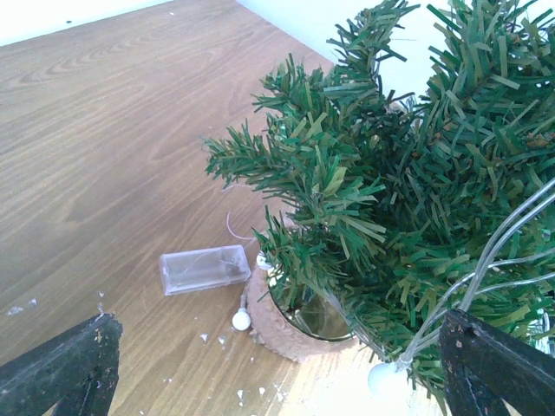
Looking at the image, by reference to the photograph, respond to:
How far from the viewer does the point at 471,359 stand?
79mm

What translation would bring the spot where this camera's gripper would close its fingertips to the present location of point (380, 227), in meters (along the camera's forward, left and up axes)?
(0.028, -0.037, 0.028)

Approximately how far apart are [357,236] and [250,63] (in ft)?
1.69

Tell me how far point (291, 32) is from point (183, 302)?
653mm

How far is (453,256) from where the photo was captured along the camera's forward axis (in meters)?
0.13

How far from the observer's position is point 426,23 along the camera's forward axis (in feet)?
2.03

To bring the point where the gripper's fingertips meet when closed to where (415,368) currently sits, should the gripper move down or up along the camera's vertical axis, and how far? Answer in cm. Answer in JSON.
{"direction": "down", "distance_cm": 3.2}

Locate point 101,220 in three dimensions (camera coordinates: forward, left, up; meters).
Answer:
(0.307, 0.159, -0.008)

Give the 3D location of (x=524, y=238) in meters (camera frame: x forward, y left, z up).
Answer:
(0.114, -0.084, -0.009)

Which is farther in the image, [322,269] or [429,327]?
[322,269]

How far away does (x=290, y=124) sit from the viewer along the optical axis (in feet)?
0.46

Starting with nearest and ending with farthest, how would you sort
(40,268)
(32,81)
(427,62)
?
1. (40,268)
2. (32,81)
3. (427,62)

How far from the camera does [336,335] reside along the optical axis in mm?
266

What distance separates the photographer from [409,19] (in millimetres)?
624

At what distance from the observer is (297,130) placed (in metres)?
0.14

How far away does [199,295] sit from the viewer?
29.9 centimetres

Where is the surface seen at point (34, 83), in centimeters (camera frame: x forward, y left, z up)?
(37.3, 26.8, 14.2)

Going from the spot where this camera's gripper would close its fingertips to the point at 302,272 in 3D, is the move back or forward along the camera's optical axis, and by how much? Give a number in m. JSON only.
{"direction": "forward", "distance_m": 0.042}

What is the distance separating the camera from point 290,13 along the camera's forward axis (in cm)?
71.2

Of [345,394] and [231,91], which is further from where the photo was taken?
[231,91]

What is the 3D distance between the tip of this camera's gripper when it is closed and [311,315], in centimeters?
21.8

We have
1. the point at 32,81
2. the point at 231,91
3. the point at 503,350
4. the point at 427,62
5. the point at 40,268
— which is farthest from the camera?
the point at 427,62

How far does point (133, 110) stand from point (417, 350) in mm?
395

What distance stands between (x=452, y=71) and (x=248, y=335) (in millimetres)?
247

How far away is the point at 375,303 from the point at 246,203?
228mm

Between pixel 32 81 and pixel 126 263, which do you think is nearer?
pixel 126 263

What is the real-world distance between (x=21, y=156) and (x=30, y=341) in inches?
6.99
